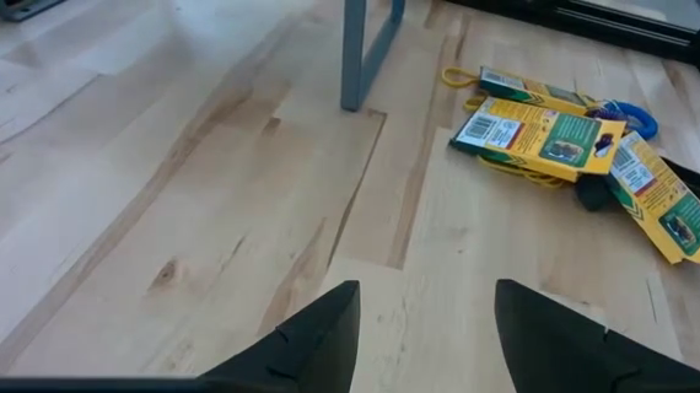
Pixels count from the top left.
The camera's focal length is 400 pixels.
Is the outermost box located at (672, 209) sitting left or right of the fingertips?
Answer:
Pretty sure it's right.
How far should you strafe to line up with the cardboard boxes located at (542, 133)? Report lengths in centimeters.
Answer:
10.5 centimeters right, more or less.
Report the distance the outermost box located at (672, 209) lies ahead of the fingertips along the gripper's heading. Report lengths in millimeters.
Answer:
183 millimeters or so.
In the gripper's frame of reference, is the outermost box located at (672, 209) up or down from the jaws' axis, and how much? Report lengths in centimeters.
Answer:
Shift 3.4 centimeters down.
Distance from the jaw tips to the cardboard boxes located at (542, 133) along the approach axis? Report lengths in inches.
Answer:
8.7 inches.
